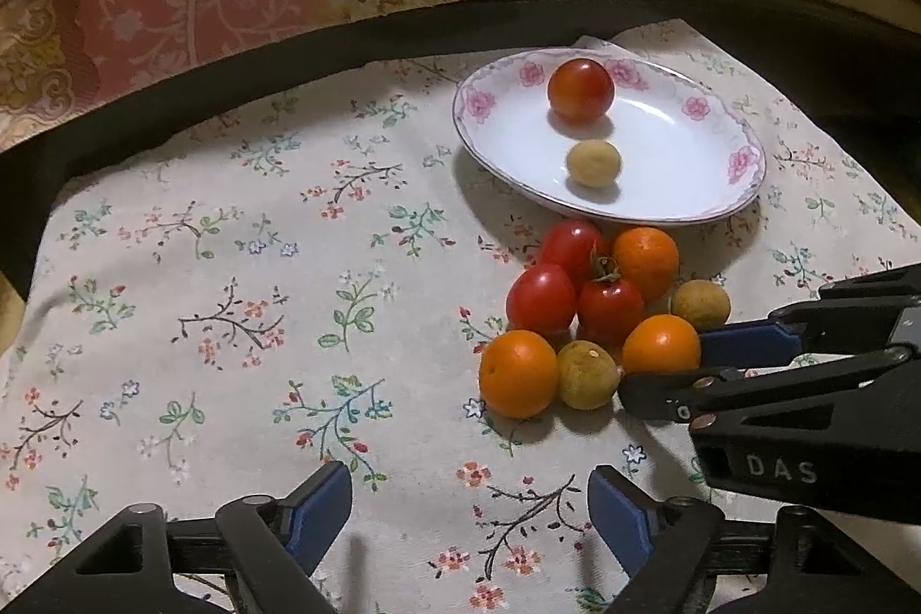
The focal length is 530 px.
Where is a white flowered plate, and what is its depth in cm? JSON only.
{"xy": [692, 154], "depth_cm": 29.2}
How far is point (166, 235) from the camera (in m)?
0.252
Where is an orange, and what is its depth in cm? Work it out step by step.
Location: (519, 376)
Edges: (519, 329), (519, 419)
Span in pixels = 419 - 329 = 90 px
Real span ~ 3.3 cm
Distance = focal length * real span / span in pixels = 530 * 3.3 / 90 = 19.4 cm
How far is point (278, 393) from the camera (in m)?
0.206
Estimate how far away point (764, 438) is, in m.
0.109
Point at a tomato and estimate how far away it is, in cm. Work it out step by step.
Location: (543, 297)
Edges: (510, 290), (576, 306)
Span in pixels = sqrt((576 - 510)**2 + (306 - 290)**2) = 68 px
Real span ~ 2.8 cm
Distance = focal length * real span / span in pixels = 530 * 2.8 / 68 = 21.8 cm
